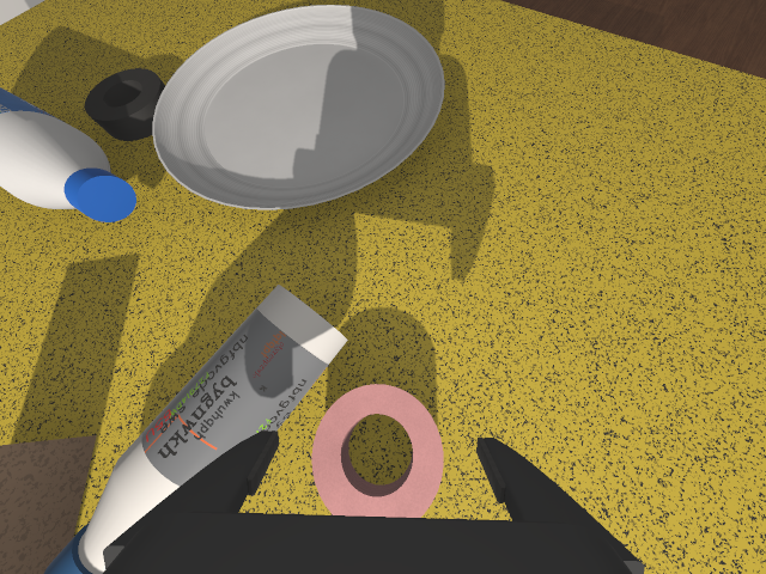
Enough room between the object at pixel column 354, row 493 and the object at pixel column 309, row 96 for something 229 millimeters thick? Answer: No
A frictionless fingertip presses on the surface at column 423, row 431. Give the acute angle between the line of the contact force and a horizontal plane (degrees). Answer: 90
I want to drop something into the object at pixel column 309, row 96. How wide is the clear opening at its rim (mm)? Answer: 221
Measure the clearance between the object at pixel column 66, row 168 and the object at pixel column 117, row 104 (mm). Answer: 19
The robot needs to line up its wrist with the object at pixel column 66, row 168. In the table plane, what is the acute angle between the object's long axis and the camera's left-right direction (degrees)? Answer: 31
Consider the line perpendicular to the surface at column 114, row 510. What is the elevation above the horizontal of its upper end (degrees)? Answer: 70
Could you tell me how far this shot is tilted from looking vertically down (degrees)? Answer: 22
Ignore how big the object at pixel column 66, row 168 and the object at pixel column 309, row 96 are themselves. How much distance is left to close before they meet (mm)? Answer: 24
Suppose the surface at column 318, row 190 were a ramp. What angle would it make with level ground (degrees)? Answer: 22
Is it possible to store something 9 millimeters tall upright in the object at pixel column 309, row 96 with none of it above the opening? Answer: Yes
